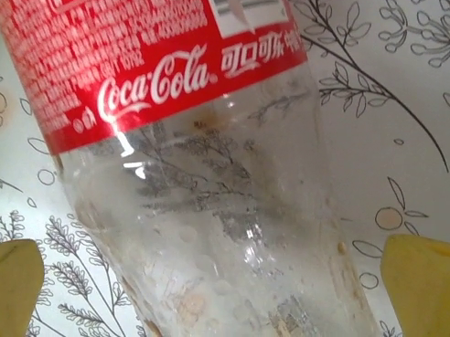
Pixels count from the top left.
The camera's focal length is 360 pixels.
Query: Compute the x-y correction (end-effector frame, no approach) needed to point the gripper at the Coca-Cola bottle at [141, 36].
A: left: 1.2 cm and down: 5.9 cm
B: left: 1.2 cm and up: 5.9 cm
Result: B
